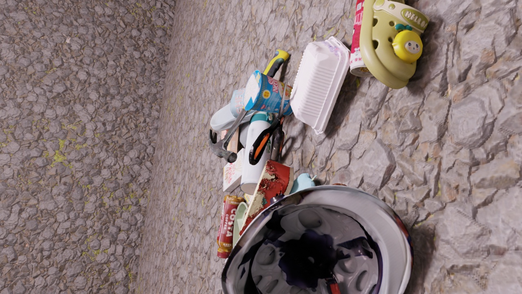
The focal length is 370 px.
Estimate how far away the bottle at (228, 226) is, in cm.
106.9
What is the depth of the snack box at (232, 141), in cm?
119.2
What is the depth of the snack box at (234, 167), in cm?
114.3
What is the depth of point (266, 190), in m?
0.742
